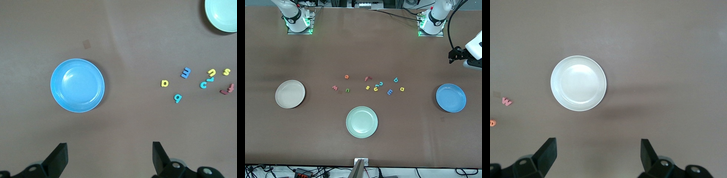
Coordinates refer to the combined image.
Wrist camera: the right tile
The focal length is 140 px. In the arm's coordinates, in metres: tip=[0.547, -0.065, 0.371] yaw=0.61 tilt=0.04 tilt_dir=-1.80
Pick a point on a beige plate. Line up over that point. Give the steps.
Beige plate: at (578, 82)
Spot straight below the gripper: (608, 91)
Error right in the image: about -0.112 m
Error up in the image: about 0.032 m
Image right, in the arm's axes = (cos(yaw), sin(yaw)) = (cos(0.61), sin(0.61)) = (0.820, 0.573)
Image up, in the arm's axes = (-sin(yaw), cos(yaw)) = (-0.573, 0.820)
Move = error right * image right + error up * image up = -0.112 * (0.820, 0.573) + 0.032 * (-0.573, 0.820) = (-0.110, -0.038) m
New position = tip + move = (0.547, -0.065) + (-0.110, -0.038) = (0.437, -0.103) m
Length of the move = sqrt((-0.110)^2 + (-0.038)^2) = 0.116 m
Lined up already (within 0.02 m)? 0.116 >= 0.02, so no
